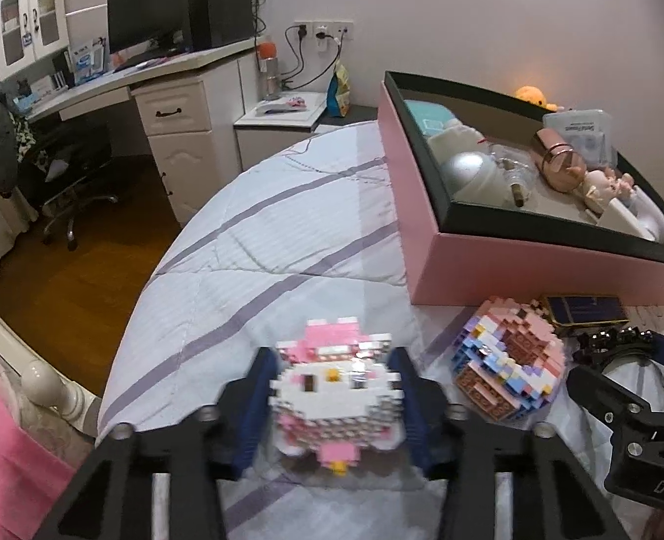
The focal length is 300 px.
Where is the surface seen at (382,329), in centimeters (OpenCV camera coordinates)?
(2.3, 2.6, 13.3)

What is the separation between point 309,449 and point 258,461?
0.069ft

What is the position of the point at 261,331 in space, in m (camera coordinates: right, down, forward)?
(-0.031, 0.027, 0.129)

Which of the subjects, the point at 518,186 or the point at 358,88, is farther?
the point at 358,88

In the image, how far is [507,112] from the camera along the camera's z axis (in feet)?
0.873

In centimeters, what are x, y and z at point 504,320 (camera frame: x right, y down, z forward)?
(7.3, 2.1, 11.3)

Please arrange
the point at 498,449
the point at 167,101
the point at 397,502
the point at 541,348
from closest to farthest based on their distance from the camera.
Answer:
the point at 498,449, the point at 397,502, the point at 541,348, the point at 167,101

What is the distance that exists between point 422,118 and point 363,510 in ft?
0.816

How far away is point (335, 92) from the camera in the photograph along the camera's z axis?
102.0 centimetres

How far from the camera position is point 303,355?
0.109 metres

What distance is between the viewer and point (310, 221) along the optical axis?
17.9 cm

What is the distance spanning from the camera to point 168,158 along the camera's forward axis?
96.6 centimetres

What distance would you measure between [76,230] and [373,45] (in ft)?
5.860

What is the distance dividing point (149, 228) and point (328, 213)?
4.585 ft

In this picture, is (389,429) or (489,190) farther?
(489,190)

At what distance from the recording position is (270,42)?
102.6 centimetres

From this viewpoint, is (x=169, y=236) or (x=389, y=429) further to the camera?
(x=169, y=236)

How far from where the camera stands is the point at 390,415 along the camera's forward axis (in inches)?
3.55

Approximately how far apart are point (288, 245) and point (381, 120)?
0.175 m

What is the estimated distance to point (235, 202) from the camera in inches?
7.59

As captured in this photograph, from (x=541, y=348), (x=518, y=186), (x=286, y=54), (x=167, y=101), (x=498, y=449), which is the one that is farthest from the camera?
(x=286, y=54)

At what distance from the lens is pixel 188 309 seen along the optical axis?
0.135m

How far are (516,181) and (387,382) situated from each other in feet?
0.595
